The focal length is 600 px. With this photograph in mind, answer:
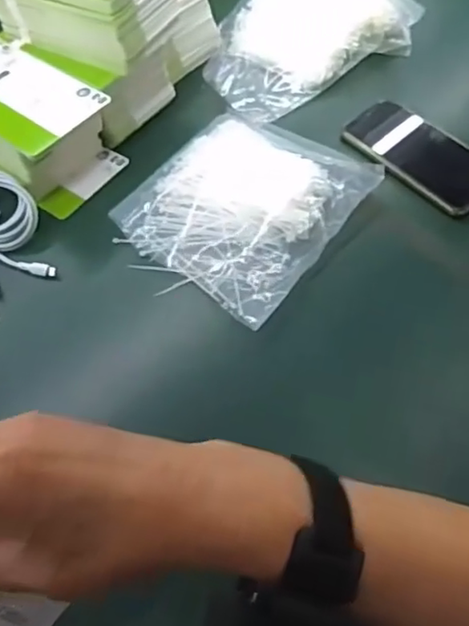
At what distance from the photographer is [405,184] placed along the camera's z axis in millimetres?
562

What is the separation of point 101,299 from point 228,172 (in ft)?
0.606

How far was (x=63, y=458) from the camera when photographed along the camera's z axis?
0.284 meters

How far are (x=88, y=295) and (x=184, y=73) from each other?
29.6 cm

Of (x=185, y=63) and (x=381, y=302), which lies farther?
(x=185, y=63)

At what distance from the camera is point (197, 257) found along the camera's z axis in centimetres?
55.1

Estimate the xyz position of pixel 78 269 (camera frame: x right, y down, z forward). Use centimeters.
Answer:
(-15.8, -5.1, 61.7)

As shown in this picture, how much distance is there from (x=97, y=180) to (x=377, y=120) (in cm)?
31.2

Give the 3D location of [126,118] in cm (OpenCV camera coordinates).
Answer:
(-12.0, -22.0, 64.2)

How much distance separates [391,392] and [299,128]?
0.986ft

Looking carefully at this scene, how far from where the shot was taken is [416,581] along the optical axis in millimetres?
309

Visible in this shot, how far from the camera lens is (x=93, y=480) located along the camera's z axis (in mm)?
286

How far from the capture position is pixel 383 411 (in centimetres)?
59.7

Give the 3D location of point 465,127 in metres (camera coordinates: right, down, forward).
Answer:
(0.319, -0.261, 0.793)

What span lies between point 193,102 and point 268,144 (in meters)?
0.131

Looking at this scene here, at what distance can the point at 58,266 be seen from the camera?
0.610 m

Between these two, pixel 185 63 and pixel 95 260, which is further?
pixel 185 63

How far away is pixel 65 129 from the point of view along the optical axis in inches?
22.26

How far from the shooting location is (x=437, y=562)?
312mm

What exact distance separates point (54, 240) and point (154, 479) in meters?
0.383
